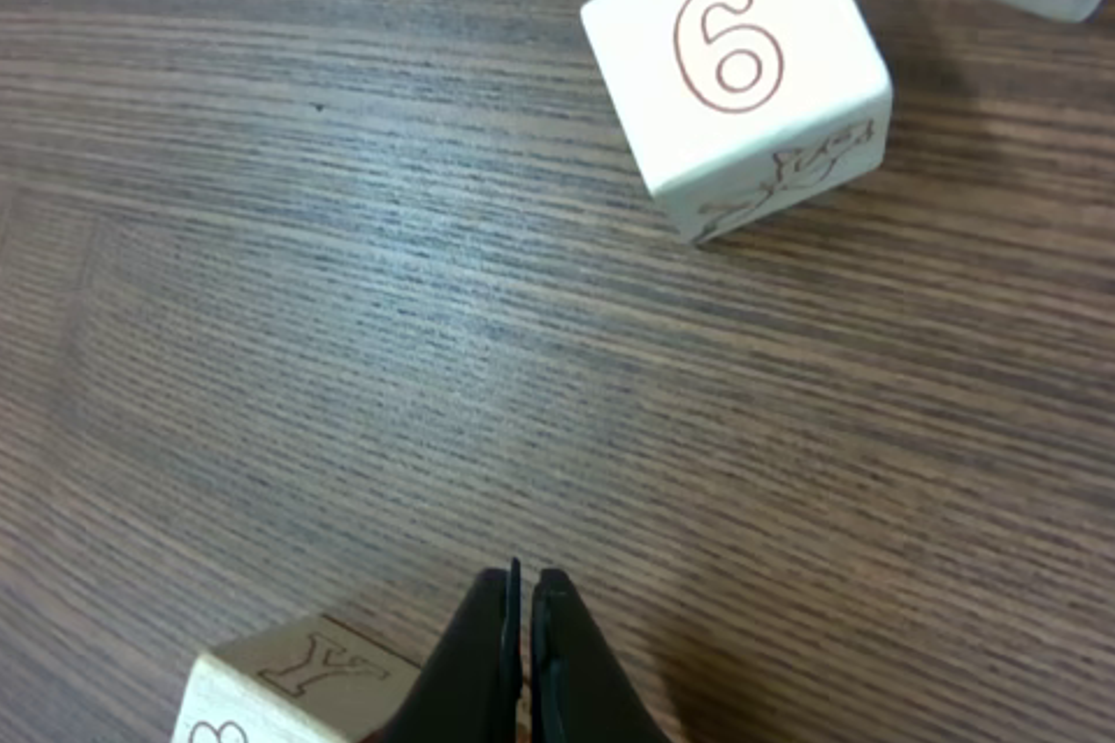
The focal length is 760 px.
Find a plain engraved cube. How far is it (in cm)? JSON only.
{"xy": [742, 63], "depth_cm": 9.2}
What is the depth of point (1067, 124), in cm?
10.5
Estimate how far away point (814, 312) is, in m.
0.115
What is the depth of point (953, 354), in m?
0.107
